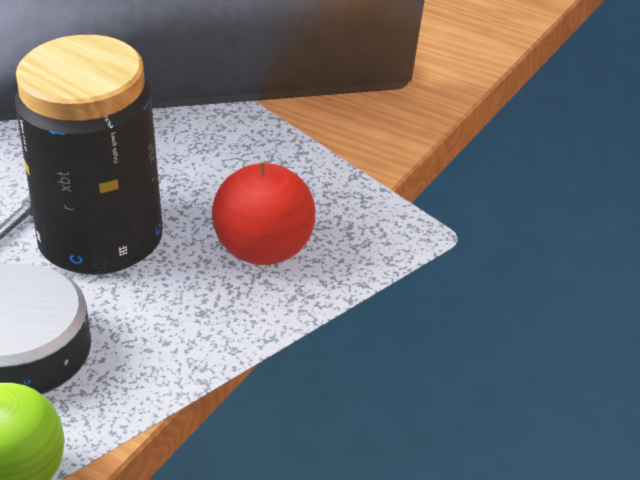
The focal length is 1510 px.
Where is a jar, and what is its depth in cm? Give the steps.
Position in the image: (89, 153)
Opposite edges: (73, 36), (110, 272)
Apparent size = √((110 - 73)² + (272 - 36)²) = 239 px
Physical size ≈ 14.2 cm
Depth = focal length · physical size / apparent size = 1510 · 14.2 / 239 = 89.7 cm
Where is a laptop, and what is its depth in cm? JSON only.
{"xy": [229, 45], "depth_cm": 100.8}
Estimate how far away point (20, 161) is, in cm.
100.8
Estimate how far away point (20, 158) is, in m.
1.01
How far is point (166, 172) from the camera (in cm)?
99.8
